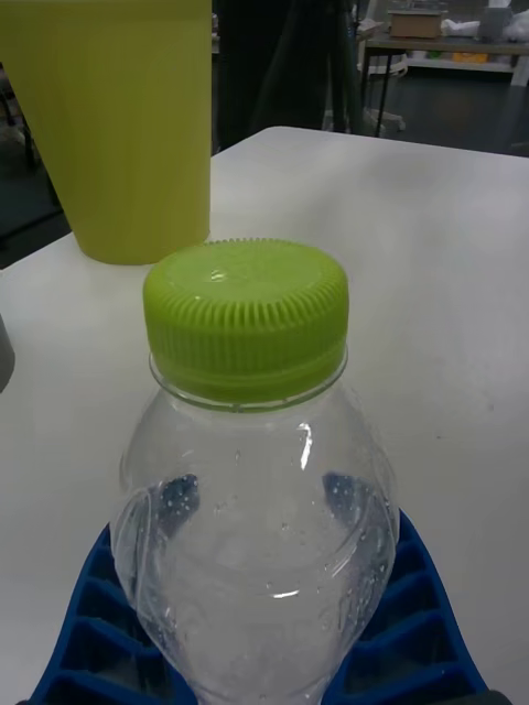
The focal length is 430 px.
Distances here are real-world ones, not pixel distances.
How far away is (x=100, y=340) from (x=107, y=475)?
0.142 meters

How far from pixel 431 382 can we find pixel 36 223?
234.7 cm

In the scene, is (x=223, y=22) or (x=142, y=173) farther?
(x=223, y=22)

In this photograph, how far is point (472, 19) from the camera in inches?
104.75

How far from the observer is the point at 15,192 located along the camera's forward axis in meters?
2.529

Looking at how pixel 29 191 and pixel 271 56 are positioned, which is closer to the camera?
pixel 271 56

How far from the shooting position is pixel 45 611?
0.719ft

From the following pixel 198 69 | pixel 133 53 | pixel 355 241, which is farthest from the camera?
pixel 355 241

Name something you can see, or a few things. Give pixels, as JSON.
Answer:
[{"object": "lime-green cap", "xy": [247, 317]}]

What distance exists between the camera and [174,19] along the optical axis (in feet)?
1.119

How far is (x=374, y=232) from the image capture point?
1.744ft

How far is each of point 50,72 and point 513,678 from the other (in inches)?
19.27

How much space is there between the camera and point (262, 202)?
0.601 m

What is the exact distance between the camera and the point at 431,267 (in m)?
0.471

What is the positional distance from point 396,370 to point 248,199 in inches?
14.52

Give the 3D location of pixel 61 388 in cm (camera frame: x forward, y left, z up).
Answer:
(33.6, 15.7, -2.6)

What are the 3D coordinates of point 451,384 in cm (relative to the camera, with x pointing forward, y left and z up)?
(33.9, -14.8, -2.4)

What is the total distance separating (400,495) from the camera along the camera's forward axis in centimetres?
26.8
